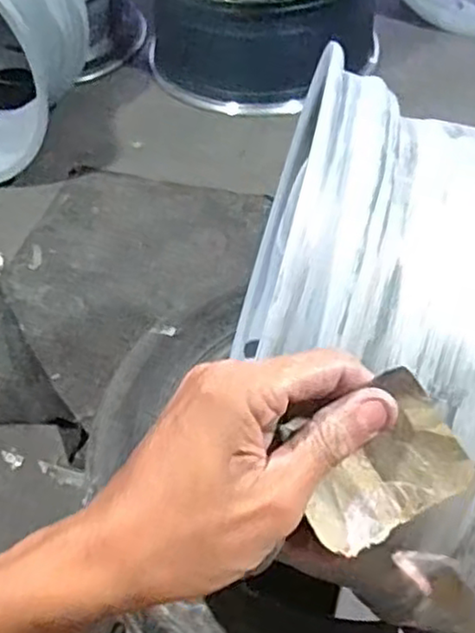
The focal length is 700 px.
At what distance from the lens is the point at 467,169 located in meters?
0.483

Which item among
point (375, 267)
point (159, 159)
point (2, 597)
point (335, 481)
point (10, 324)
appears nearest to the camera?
point (2, 597)

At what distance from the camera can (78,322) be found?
1070mm

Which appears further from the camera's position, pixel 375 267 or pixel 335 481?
pixel 375 267

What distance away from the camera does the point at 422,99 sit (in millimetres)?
1396

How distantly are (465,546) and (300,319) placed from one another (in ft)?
0.592

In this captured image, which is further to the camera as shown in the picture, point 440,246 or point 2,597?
point 440,246

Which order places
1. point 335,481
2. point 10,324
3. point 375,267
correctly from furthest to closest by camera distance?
point 10,324
point 375,267
point 335,481

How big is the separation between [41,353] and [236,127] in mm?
621

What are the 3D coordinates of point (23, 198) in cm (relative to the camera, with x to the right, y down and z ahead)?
(-38.6, -21.2, 123.7)

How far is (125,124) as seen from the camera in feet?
4.403

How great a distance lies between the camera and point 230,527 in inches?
9.51

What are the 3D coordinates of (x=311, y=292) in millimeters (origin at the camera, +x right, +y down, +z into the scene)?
(42, -13, 412)

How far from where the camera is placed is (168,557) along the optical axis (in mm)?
235

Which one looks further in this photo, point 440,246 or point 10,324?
point 10,324

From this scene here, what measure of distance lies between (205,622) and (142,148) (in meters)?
0.967

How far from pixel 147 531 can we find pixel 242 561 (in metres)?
0.037

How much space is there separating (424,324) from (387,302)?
0.026 meters

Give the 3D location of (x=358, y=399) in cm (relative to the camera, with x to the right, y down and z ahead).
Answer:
(4.7, 3.3, 27.4)

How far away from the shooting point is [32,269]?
1.129m

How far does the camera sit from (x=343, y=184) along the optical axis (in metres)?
0.432

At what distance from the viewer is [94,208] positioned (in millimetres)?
1231

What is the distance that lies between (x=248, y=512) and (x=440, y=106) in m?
1.272
